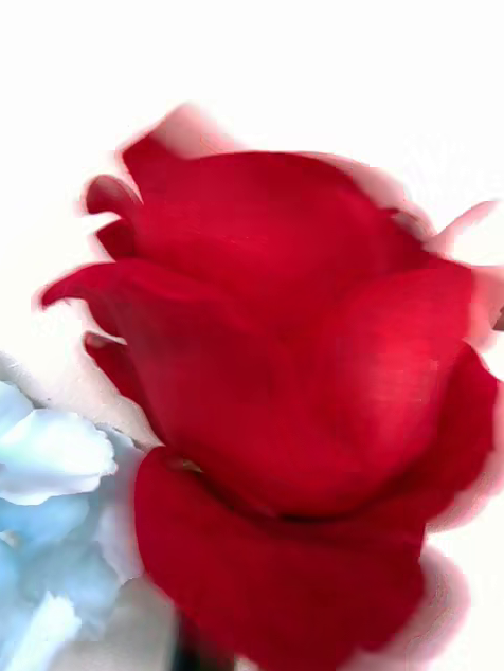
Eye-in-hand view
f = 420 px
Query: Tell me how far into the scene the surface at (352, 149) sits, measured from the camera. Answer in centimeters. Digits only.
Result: 12.1
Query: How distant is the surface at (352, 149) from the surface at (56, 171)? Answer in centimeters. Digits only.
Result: 8.4
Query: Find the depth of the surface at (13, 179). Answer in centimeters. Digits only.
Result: 11.2
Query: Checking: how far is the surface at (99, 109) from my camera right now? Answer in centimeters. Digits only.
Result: 11.7
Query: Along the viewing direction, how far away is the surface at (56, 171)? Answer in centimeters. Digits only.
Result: 11.3
